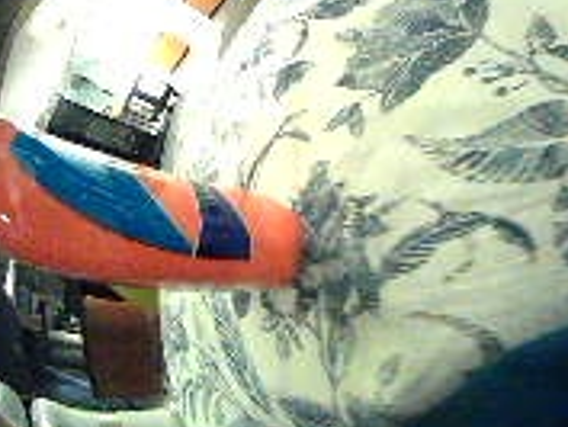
Q: Which one's further back, pixel [482, 171] or pixel [354, 354]?
A: pixel [354, 354]
Q: Which one's further back, pixel [146, 158] or pixel [293, 158]?
A: pixel [146, 158]
Q: Which one's further back, pixel [319, 97] or pixel [367, 59]?
A: pixel [319, 97]
Q: What distance separates pixel [319, 97] from pixel [511, 88]? Roughly is fine.
A: 112 mm
Q: How far are pixel [354, 354] and pixel [367, 59] from each other? Roughly is fine.
A: 160 mm
Q: Estimate depth: pixel [511, 88]. Roughly is fine.
A: 60 mm
